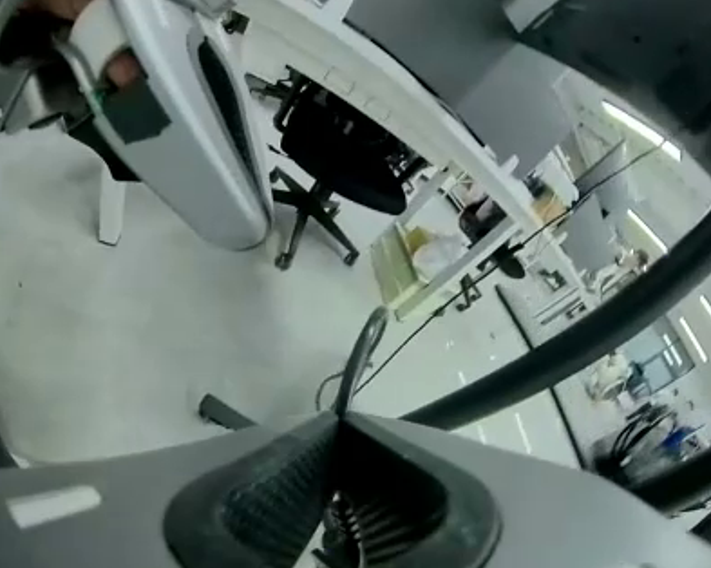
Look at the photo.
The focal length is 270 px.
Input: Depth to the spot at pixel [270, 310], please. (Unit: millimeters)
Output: 856
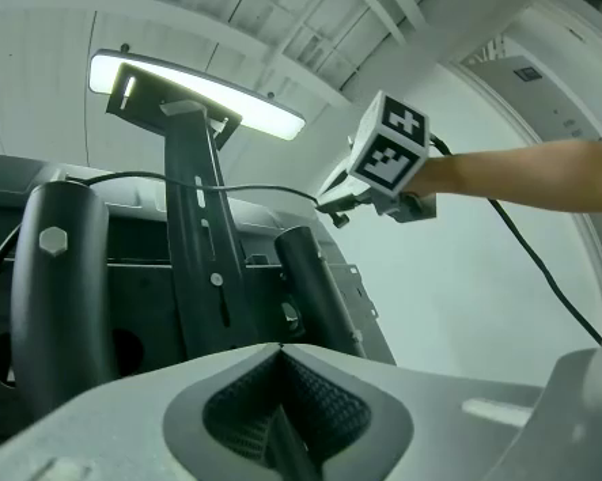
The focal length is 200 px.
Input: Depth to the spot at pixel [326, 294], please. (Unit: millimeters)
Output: 205
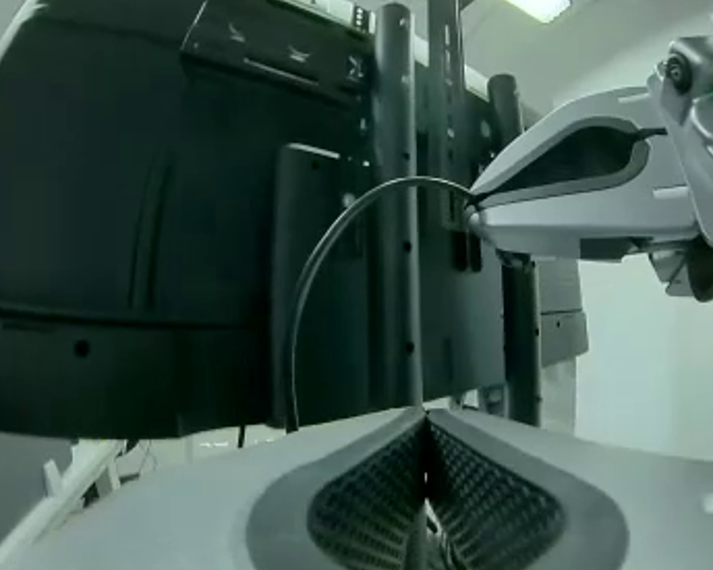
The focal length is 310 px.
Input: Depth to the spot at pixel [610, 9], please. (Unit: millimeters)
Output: 959
